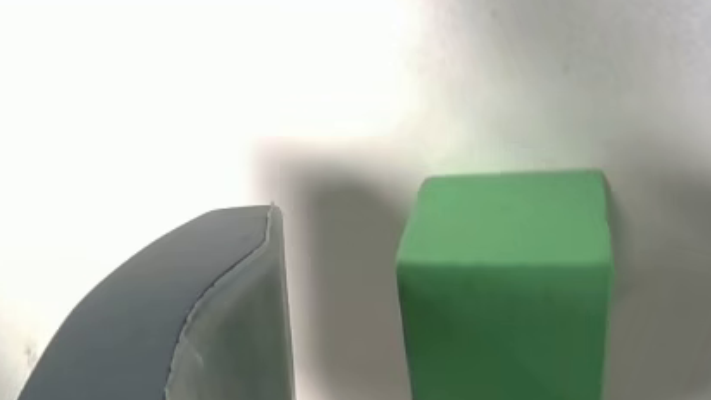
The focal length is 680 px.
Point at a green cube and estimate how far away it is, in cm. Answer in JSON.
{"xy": [504, 252], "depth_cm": 12.7}
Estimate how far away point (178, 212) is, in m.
0.20
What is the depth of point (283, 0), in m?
0.15
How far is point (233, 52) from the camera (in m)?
0.16
